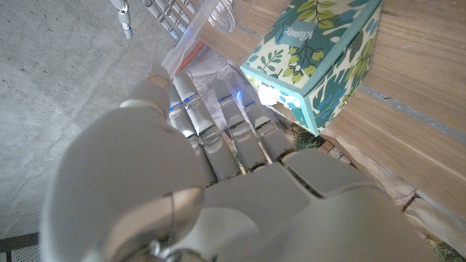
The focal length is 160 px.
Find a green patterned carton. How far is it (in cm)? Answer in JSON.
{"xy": [304, 68], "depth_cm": 18.1}
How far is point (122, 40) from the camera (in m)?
0.782
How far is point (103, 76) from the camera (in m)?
0.811
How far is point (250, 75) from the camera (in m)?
0.237
